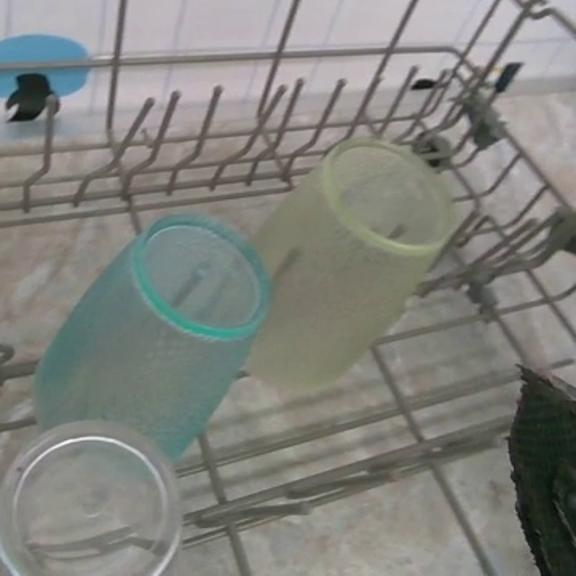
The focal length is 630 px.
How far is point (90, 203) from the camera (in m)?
0.42
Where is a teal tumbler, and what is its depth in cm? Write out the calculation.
Pixel: (149, 351)
Endpoints: (83, 295), (227, 388)
Size in the image = √((227 - 83)² + (388 - 295)²) = 171 px
Real size ≈ 6.4 cm
Distance from the camera = focal length × real size / size in the image = 630 × 6.4 / 171 = 23.6 cm
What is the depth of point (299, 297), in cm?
26.6
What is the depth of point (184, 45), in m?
0.49
